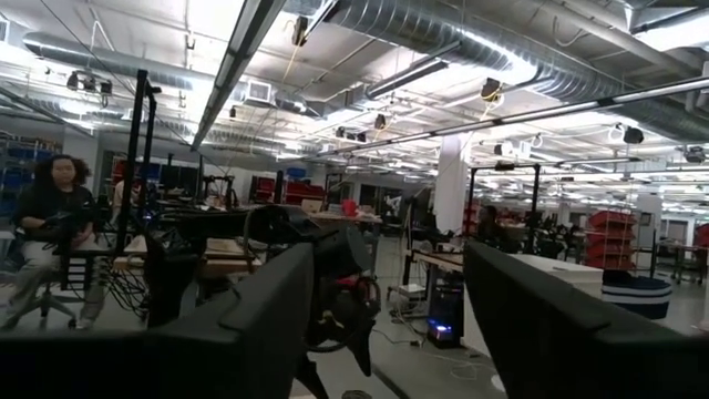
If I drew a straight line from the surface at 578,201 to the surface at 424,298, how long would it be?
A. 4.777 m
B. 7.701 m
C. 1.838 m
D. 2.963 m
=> D
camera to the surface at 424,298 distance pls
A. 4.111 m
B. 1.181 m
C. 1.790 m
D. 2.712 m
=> A
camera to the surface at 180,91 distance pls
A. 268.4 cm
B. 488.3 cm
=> B
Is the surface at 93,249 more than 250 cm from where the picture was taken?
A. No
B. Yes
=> A
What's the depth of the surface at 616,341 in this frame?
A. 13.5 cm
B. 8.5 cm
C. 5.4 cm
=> C
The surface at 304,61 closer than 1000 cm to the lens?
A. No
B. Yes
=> B
